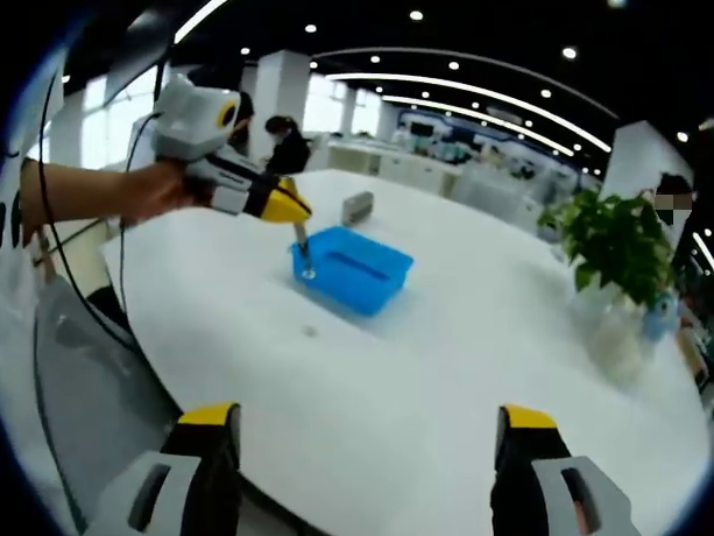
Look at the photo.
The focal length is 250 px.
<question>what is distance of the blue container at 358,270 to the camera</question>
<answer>0.434 m</answer>
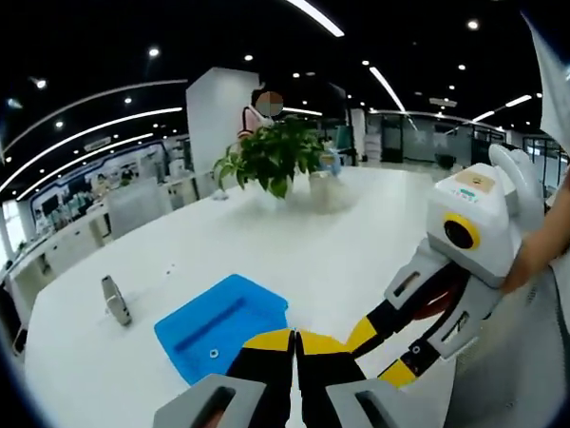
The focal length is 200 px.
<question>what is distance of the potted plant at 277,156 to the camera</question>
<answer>0.574 m</answer>
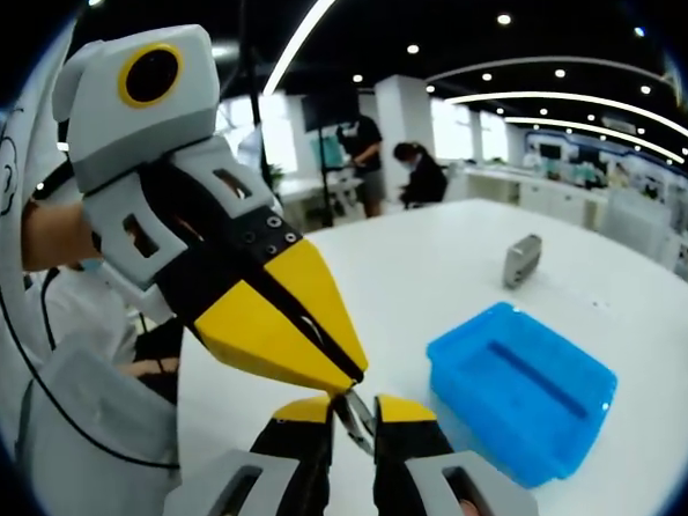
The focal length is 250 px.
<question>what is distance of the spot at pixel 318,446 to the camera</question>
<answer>0.060 m</answer>
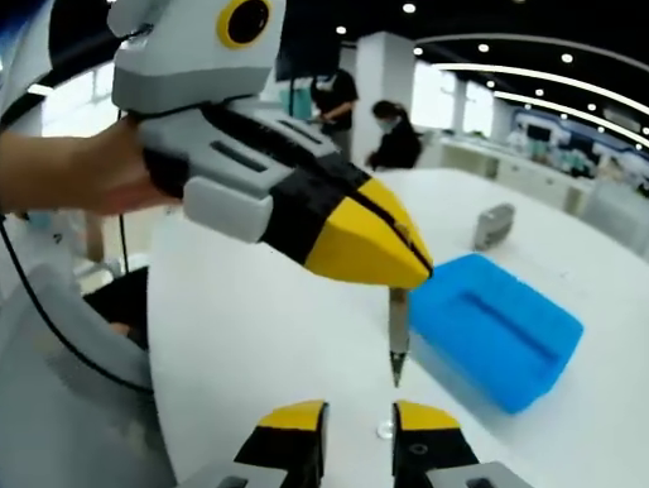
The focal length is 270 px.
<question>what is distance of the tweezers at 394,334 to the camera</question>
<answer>0.119 m</answer>
